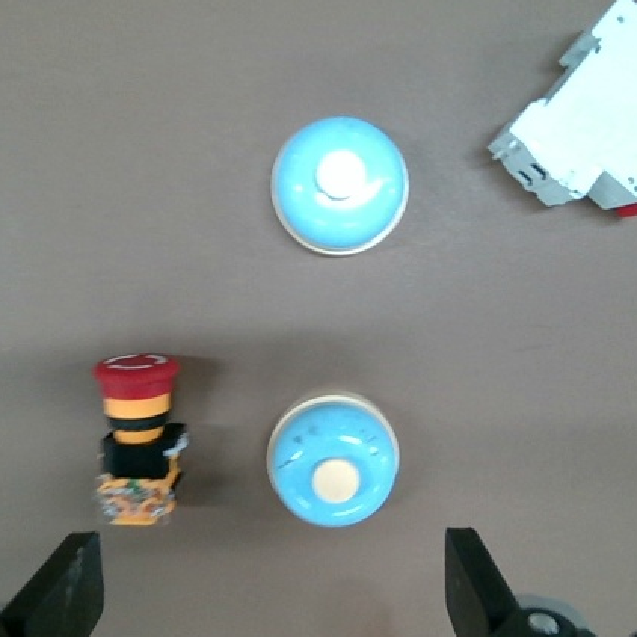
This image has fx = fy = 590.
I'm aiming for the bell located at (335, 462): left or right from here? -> Right!
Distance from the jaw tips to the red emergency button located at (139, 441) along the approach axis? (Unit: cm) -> 10.9 centimetres or so.
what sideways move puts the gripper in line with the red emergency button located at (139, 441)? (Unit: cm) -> Close to 6.8 centimetres left.
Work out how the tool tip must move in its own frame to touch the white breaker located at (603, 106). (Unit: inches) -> Measured from the fingertips in the gripper's own frame, the white breaker located at (603, 106) lies 5.3 inches right, 5.6 inches up and 3.8 inches forward.
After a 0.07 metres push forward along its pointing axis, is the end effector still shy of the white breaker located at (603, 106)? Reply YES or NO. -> YES
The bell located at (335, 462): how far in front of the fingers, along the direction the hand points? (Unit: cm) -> Approx. 9.5 centimetres.
